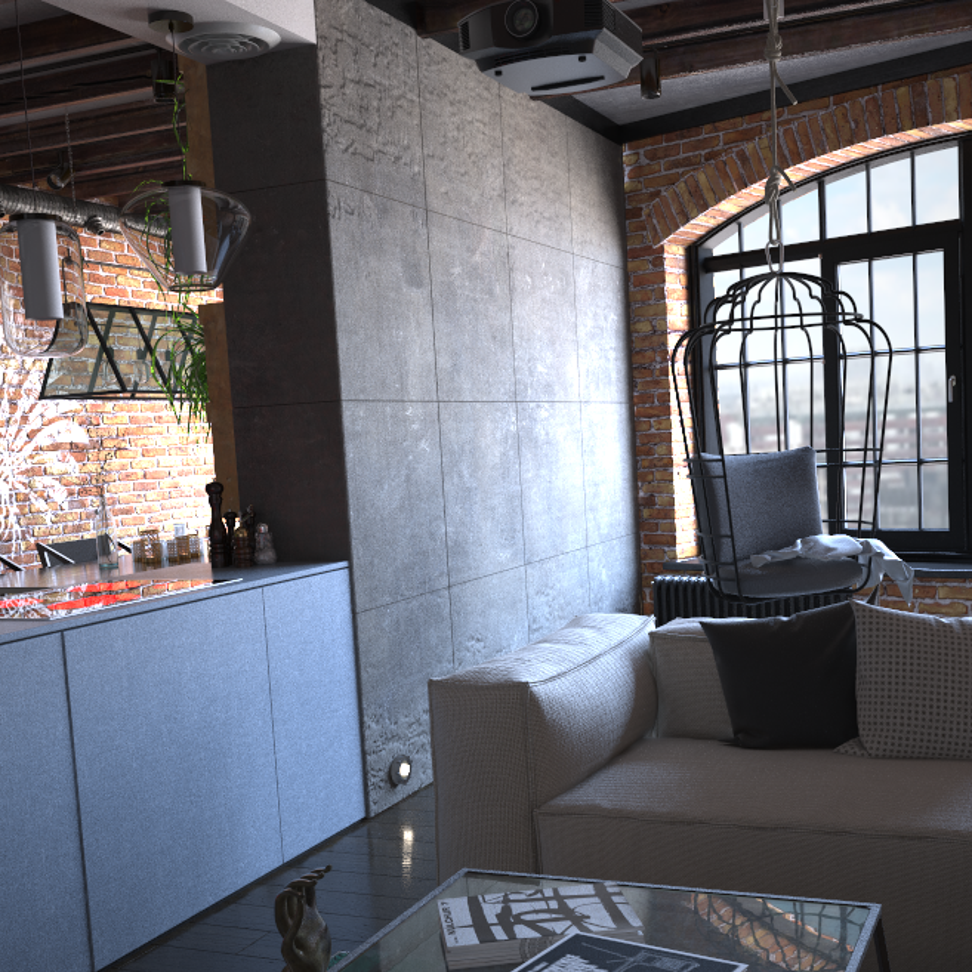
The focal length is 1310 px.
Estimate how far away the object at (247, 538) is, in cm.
420.3
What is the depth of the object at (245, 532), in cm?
412.0
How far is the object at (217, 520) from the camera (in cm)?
414.3
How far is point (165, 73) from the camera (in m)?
4.867
